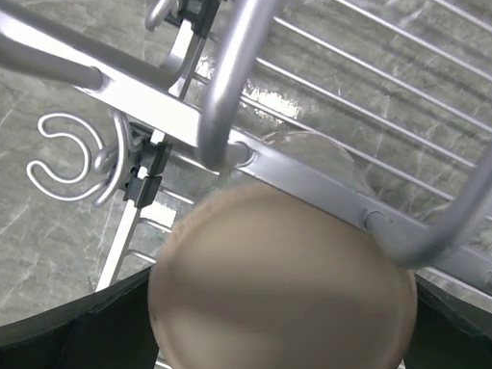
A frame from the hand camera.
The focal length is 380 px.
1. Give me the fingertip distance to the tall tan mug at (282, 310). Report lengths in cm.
The tall tan mug at (282, 310) is 4.7 centimeters away.
